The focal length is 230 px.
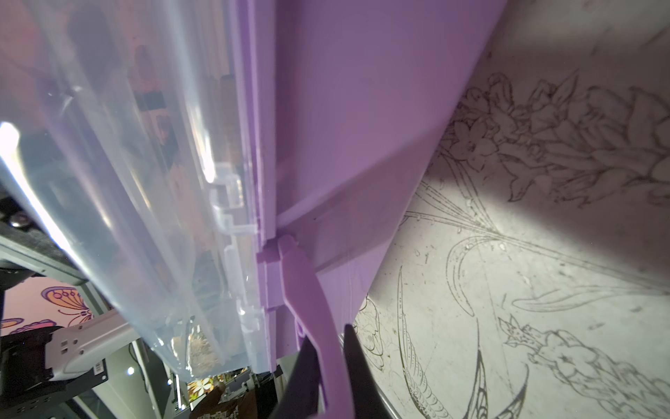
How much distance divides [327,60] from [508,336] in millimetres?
146

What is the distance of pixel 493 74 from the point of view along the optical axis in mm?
97

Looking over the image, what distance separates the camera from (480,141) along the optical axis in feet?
0.353

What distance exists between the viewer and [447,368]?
16.1 cm

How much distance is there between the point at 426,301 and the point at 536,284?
0.069 metres

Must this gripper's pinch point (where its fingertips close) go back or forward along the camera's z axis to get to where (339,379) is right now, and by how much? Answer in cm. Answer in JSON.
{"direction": "back", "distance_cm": 3.2}

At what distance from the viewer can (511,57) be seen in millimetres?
91

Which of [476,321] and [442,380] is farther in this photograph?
[442,380]

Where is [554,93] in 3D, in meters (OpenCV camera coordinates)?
(0.080, -0.037, 0.084)

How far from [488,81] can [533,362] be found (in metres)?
0.123

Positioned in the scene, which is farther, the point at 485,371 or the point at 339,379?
the point at 485,371

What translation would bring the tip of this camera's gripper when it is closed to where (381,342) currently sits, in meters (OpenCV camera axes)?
(0.049, 0.070, 0.127)

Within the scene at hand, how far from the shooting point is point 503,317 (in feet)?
0.392

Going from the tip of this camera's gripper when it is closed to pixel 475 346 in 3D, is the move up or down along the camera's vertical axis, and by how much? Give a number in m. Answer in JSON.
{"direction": "down", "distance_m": 0.026}

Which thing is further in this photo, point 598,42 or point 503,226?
point 503,226

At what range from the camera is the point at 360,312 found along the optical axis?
0.241 metres

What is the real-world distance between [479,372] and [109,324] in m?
0.481

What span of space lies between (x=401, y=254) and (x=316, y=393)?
119mm

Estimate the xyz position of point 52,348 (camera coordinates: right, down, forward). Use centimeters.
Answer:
(-39.3, 19.0, 33.4)

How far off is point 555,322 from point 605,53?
9.5 cm

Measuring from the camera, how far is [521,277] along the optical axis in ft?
0.354

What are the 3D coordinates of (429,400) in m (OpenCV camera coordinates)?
(0.079, 0.142, 0.184)

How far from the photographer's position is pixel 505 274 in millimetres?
113

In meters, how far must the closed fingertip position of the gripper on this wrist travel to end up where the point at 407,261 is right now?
0.091

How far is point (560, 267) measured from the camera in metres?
0.095

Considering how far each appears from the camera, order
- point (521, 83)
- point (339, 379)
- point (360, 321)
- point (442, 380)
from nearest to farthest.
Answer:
point (339, 379) → point (521, 83) → point (442, 380) → point (360, 321)

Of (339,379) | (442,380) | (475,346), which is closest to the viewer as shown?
(339,379)
